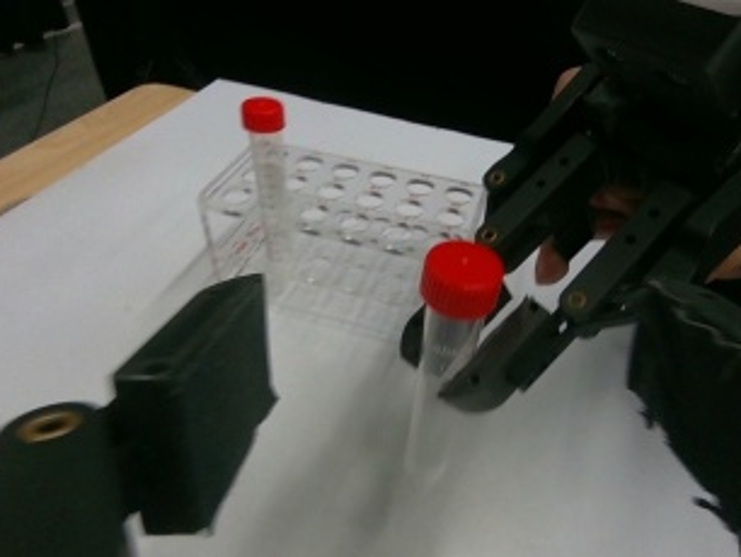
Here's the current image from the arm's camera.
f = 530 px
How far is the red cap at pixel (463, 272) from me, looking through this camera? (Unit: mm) About 136 mm
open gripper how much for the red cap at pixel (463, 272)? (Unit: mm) About 21 mm
